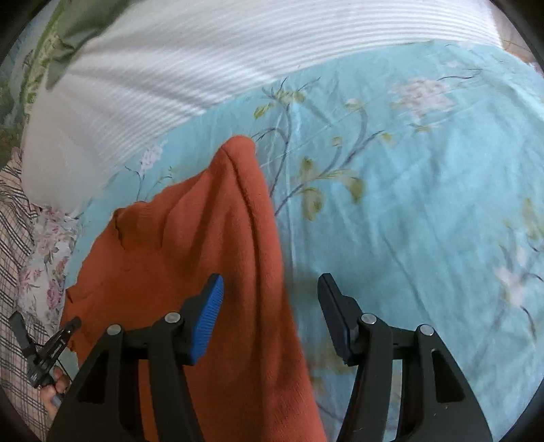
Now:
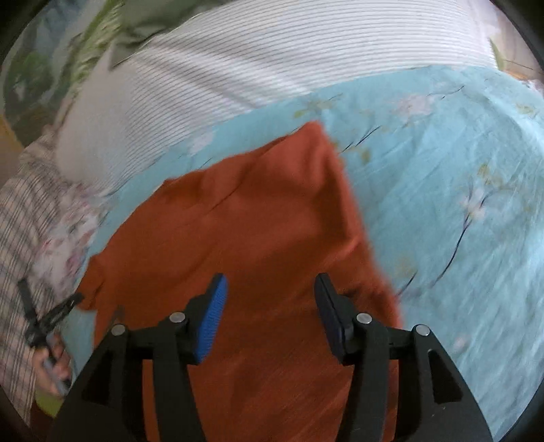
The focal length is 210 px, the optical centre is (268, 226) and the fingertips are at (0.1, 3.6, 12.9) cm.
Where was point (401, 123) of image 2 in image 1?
[412, 124]
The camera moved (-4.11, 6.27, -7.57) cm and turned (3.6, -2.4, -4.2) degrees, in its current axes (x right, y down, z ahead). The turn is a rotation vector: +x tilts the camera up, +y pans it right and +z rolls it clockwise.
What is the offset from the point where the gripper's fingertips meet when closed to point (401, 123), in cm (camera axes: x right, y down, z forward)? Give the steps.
Same point in image 1: (412, 124)
Lens distortion: too large to triangulate
Depth ≈ 19.6 cm
Right of the camera ≈ 16.3 cm
Down from the camera ≈ -12.6 cm
Offset = (right, down, depth) − fingertips = (16.3, -12.6, 19.6) − (0.1, 3.6, 12.9) = (16.2, -16.2, 6.7) cm
Between the fingers? no
